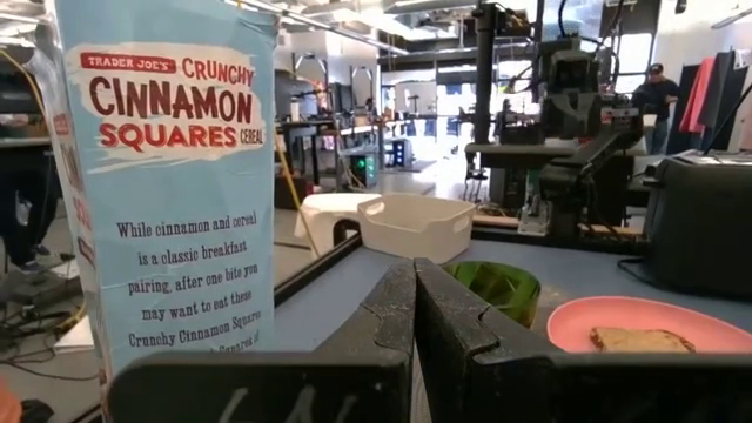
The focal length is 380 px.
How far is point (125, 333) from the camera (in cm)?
10.9
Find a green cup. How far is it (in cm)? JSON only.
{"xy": [499, 282], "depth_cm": 34.9}
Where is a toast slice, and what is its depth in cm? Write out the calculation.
Position in the image: (615, 340)
Endpoints: (591, 339), (684, 339)
Span in pixels = 684 − 591 = 93 px
Physical span ≈ 8.9 cm
Depth = focal length × physical span / span in pixels = 380 × 8.9 / 93 = 36.4 cm
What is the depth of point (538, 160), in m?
1.031
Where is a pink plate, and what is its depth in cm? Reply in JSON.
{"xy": [617, 311], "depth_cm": 43.7}
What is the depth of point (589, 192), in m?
0.677
